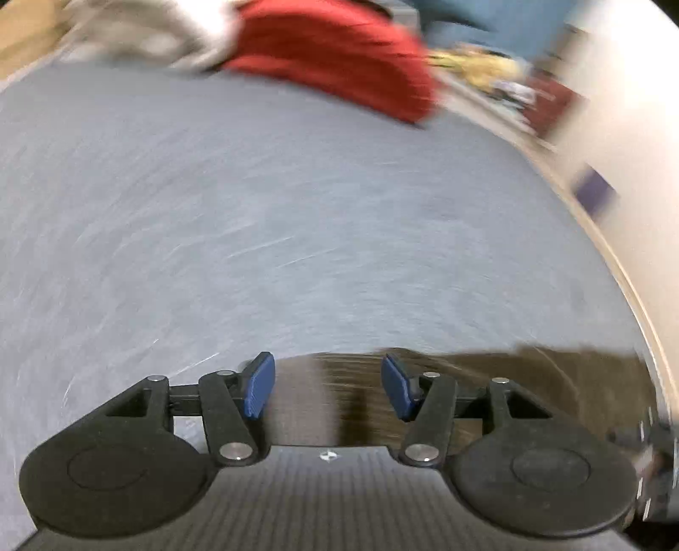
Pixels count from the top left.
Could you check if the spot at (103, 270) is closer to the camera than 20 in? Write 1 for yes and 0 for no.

1

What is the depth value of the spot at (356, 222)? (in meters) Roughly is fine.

0.43 m

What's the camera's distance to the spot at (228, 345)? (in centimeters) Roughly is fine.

26 cm

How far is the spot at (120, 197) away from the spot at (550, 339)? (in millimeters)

680 mm

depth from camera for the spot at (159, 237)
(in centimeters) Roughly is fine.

30 cm

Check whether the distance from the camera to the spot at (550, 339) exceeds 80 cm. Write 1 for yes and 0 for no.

0

